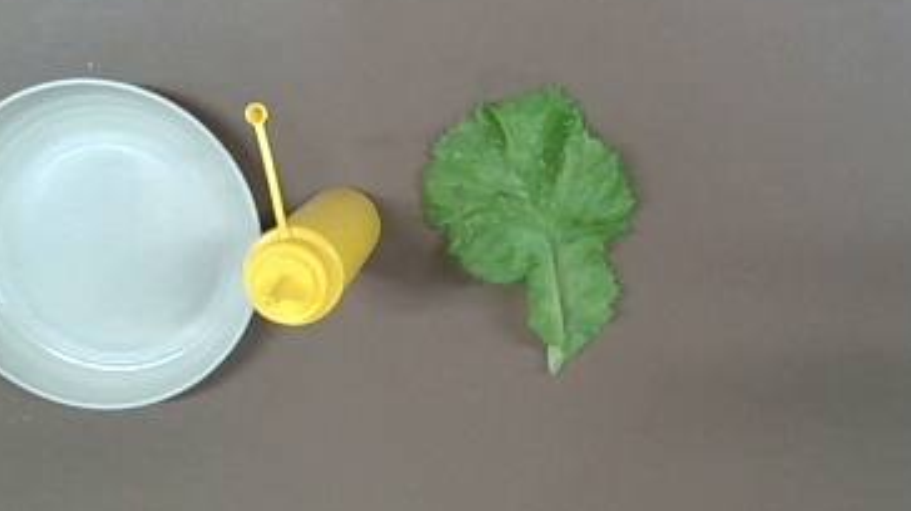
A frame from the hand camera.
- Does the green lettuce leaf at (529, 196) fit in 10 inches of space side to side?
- yes
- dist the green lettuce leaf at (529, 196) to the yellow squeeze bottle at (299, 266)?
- roughly 0.172 meters
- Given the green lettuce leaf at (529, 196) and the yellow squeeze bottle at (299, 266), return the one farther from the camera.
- the green lettuce leaf
